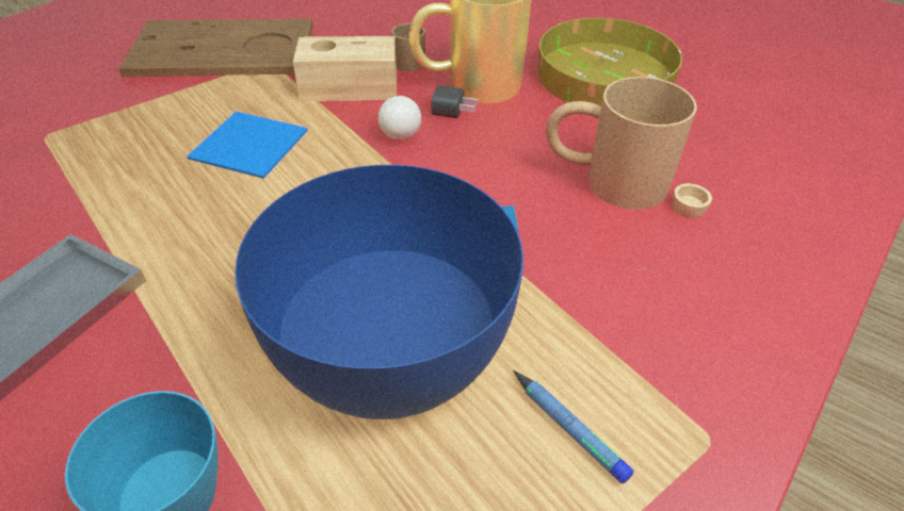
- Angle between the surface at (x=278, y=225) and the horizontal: 87°
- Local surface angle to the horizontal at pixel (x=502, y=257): 82°
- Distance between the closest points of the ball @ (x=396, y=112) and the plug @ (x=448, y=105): 0.023 m
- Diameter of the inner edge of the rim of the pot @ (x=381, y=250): 0.171 m
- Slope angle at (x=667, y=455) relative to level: 0°
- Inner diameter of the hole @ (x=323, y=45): 0.025 m
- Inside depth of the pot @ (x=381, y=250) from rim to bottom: 0.071 m
